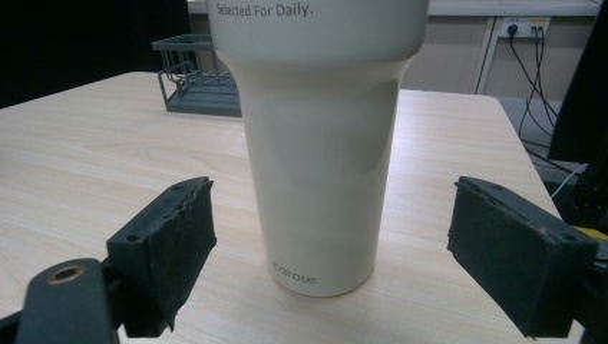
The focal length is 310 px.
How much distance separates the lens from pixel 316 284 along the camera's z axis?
189mm

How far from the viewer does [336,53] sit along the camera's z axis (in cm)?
11.2

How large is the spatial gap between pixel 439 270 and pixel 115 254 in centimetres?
20.9

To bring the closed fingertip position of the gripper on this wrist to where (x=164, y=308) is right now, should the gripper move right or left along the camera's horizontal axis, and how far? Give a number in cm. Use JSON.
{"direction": "left", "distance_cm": 4.0}

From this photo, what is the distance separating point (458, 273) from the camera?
21.3cm

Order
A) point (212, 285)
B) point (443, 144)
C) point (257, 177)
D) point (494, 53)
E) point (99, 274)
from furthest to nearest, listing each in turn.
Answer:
point (494, 53), point (443, 144), point (212, 285), point (257, 177), point (99, 274)

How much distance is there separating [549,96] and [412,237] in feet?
5.332

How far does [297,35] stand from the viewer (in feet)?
0.357

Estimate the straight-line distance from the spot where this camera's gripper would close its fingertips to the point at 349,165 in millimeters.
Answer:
36

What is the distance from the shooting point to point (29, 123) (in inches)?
18.70

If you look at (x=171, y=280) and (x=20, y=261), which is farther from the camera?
(x=20, y=261)

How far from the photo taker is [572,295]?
6.5 centimetres

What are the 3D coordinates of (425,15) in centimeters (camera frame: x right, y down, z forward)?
(4.9, -6.4, 12.6)

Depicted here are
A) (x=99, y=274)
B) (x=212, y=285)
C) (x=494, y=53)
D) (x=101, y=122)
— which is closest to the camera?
(x=99, y=274)

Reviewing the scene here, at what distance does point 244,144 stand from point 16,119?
1.302 feet

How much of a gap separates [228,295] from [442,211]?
0.189m

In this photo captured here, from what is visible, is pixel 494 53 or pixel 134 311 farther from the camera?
pixel 494 53

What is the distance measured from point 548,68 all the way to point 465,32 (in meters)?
0.389

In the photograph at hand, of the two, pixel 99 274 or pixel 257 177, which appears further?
pixel 257 177

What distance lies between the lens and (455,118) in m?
0.454

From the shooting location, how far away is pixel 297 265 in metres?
0.184

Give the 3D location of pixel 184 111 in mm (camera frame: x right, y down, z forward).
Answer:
(-191, -97, 498)

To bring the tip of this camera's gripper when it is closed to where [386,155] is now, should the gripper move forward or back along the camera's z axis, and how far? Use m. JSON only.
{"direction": "forward", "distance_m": 0.049}

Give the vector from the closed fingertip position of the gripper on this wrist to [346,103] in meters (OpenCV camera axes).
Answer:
(0.009, -0.034, 0.016)

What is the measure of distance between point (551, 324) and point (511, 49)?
1.647 m

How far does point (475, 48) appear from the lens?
4.668ft

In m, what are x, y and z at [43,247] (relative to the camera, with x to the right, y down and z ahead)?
(-0.205, 0.060, 0.244)
